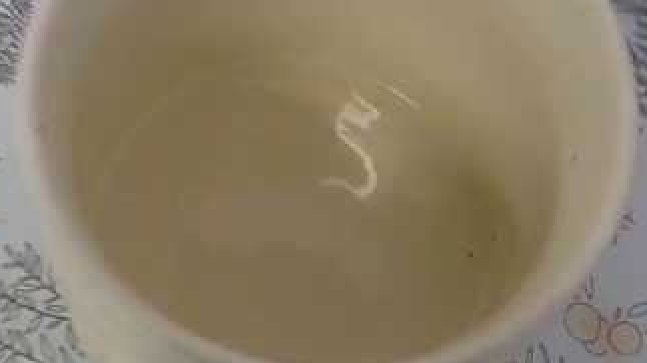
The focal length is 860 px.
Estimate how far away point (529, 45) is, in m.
0.15
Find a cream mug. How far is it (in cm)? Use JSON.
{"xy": [319, 9], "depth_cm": 17.3}
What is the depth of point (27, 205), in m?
0.20
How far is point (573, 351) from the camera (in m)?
0.20
